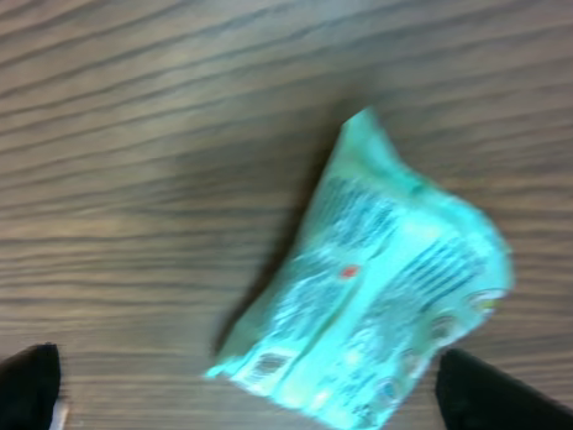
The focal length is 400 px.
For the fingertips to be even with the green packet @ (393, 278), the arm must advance 4.4 cm.
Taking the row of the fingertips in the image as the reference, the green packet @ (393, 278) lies above it.
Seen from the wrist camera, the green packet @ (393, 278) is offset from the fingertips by 4.8 cm right.
